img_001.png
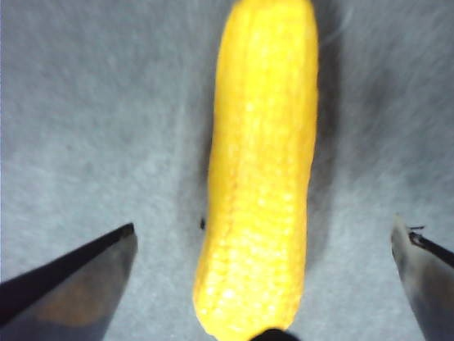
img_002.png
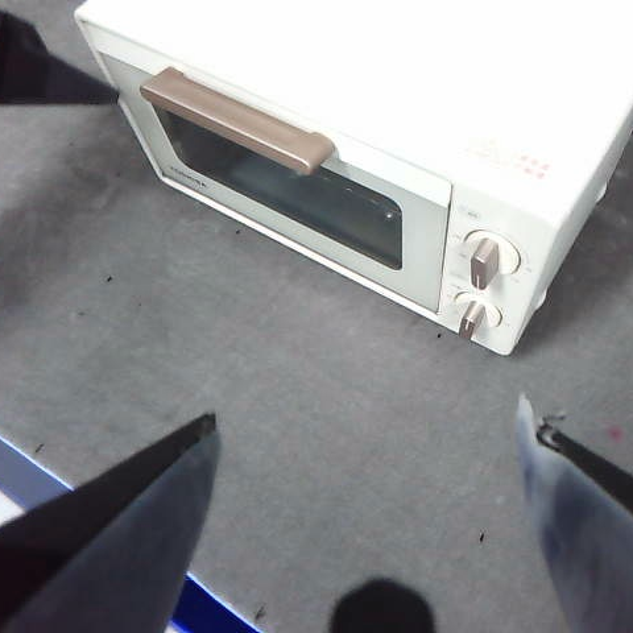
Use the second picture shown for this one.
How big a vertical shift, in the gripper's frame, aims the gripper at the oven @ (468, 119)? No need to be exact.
0.05 metres up
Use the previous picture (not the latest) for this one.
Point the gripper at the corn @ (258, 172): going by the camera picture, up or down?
up
